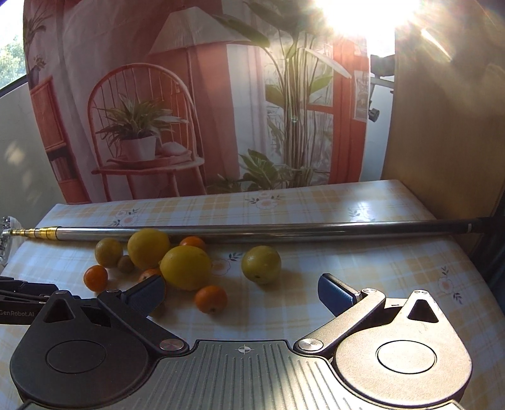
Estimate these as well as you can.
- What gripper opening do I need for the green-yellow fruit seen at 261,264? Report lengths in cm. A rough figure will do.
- about 5 centimetres
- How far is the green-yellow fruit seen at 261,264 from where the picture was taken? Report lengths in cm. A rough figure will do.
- about 26 centimetres
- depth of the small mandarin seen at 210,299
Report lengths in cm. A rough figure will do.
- about 24 centimetres
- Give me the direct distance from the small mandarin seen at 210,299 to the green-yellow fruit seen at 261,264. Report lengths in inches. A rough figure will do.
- about 3 inches
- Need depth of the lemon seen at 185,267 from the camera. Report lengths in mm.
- about 260 millimetres
